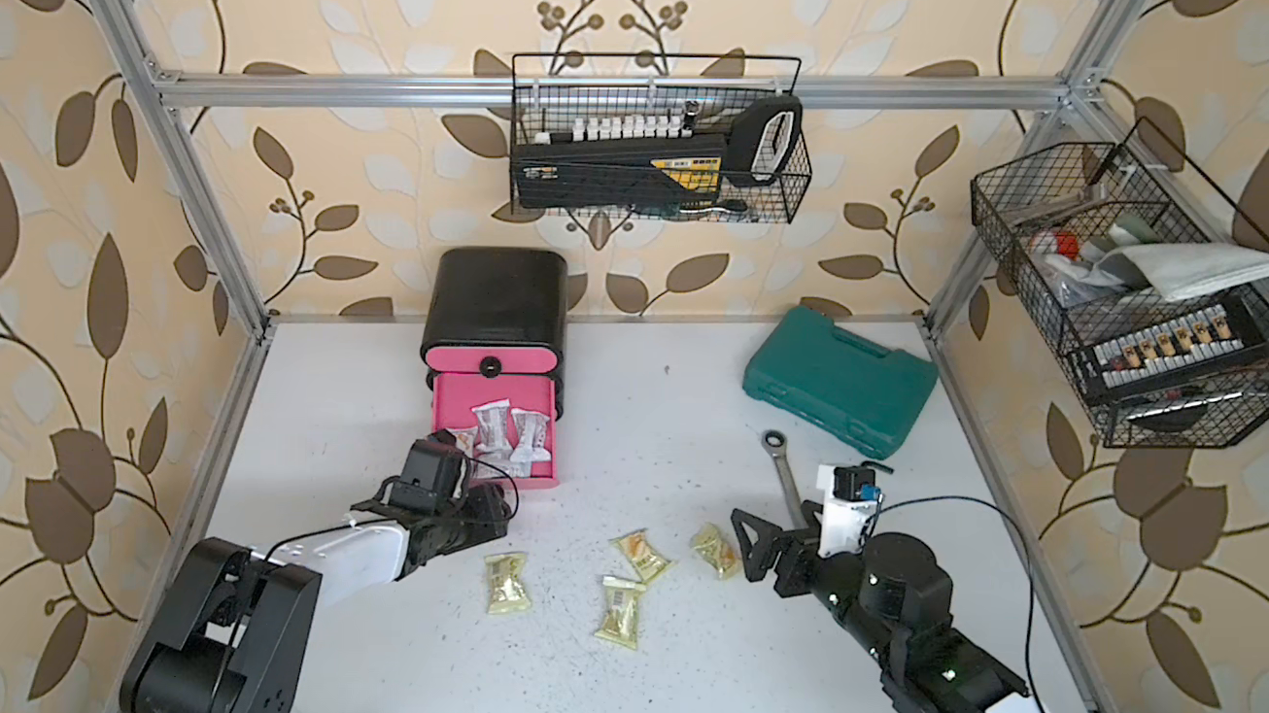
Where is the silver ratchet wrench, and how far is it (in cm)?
(773, 441), 106.4 cm
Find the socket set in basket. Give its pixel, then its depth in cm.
(1227, 333), 65.9 cm
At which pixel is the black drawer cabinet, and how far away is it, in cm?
(506, 310), 101.3 cm
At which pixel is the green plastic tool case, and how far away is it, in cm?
(869, 391), 109.2 cm
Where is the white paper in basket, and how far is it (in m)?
(1187, 269), 0.638 m
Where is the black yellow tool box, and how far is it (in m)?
(653, 170), 0.840 m
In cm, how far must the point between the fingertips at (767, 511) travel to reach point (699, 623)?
18.8
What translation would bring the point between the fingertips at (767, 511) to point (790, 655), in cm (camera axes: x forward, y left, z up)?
6.1, -4.7, -18.5
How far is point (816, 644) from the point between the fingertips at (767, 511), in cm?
21.0
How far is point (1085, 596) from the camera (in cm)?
94.0
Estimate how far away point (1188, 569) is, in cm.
78.1
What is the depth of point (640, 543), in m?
0.946
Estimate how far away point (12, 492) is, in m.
0.725
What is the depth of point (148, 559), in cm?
97.4
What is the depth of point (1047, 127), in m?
0.958
